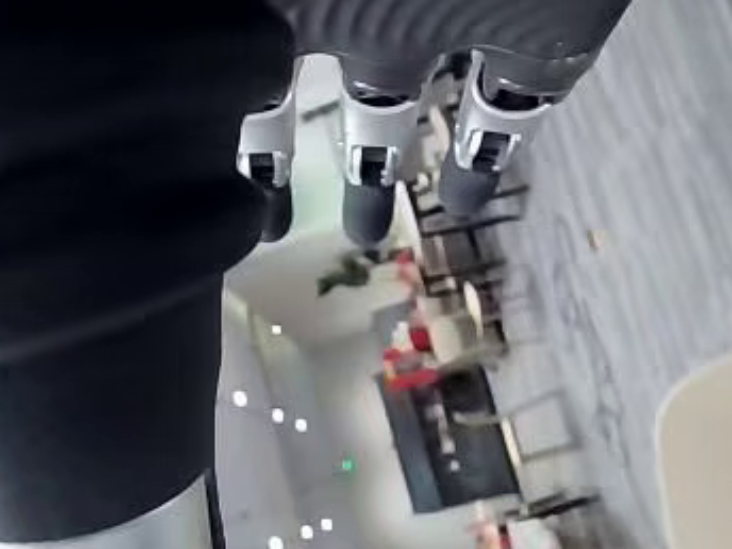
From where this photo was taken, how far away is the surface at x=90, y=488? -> 6.3 cm
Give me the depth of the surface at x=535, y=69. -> 12.1 cm
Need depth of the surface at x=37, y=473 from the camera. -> 6.0 cm
